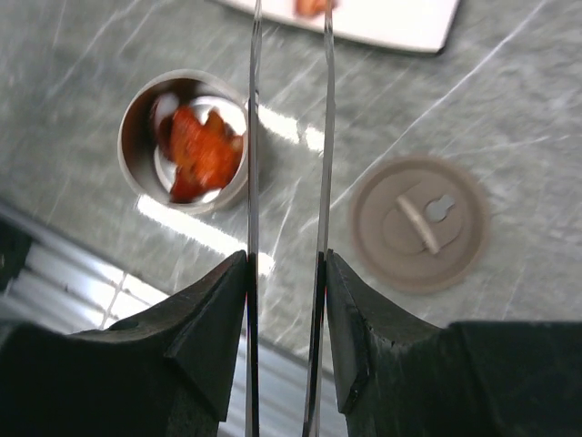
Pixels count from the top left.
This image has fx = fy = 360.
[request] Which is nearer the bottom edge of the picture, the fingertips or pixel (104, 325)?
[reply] pixel (104, 325)
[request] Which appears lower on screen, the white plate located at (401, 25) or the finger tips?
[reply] the finger tips
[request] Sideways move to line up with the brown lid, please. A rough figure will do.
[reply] 104mm to the right
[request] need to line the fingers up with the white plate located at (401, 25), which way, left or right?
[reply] right
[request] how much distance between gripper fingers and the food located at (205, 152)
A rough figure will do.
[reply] 149mm
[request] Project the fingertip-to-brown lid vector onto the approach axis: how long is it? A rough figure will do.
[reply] 112mm
